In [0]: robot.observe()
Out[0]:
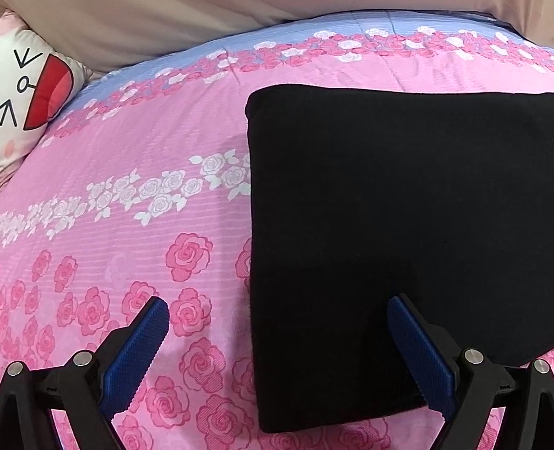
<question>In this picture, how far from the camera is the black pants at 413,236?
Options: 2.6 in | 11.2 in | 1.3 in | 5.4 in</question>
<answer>5.4 in</answer>
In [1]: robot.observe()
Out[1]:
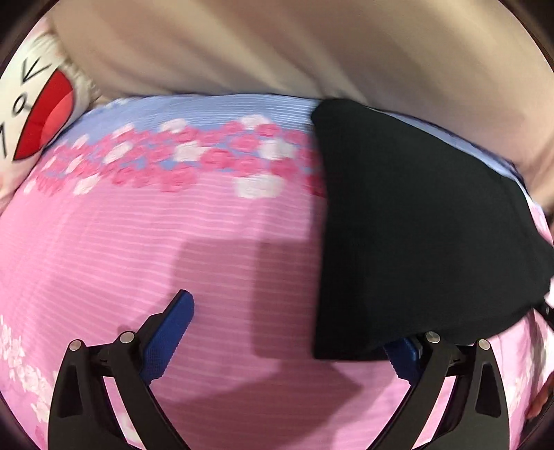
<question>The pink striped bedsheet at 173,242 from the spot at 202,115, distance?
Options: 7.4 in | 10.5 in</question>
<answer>7.4 in</answer>
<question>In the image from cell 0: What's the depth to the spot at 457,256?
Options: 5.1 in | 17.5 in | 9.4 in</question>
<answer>5.1 in</answer>
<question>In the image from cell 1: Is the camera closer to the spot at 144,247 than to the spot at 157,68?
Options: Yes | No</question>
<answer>Yes</answer>
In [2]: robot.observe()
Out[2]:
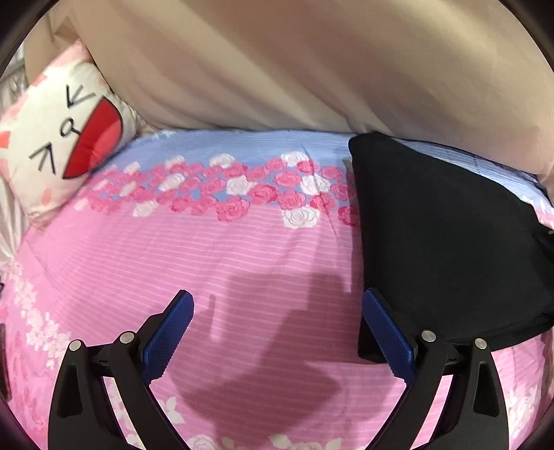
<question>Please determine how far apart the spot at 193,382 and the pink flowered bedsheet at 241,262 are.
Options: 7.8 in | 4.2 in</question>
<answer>4.2 in</answer>
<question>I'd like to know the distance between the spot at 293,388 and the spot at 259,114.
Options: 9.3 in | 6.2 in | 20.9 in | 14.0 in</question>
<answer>14.0 in</answer>
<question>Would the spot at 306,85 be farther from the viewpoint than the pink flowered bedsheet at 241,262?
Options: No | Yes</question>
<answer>Yes</answer>
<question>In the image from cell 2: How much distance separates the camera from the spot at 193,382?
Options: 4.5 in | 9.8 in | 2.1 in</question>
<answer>4.5 in</answer>
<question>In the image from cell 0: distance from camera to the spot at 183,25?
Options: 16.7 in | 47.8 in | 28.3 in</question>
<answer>16.7 in</answer>
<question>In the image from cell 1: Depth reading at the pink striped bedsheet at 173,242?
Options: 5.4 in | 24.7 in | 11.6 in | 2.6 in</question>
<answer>5.4 in</answer>
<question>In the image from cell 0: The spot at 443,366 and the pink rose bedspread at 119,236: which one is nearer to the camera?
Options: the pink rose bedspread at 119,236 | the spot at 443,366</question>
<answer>the spot at 443,366</answer>
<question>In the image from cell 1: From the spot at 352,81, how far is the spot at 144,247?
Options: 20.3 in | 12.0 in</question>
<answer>12.0 in</answer>
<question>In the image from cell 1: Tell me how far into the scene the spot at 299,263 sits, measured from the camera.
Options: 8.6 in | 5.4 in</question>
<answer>5.4 in</answer>
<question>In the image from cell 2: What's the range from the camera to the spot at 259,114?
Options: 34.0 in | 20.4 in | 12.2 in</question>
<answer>12.2 in</answer>
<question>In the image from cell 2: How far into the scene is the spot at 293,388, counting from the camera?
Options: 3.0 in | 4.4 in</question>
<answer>4.4 in</answer>
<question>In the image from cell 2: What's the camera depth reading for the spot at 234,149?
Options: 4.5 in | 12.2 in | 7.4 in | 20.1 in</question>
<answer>12.2 in</answer>
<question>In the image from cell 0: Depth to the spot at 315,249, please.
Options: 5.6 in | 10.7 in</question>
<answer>5.6 in</answer>
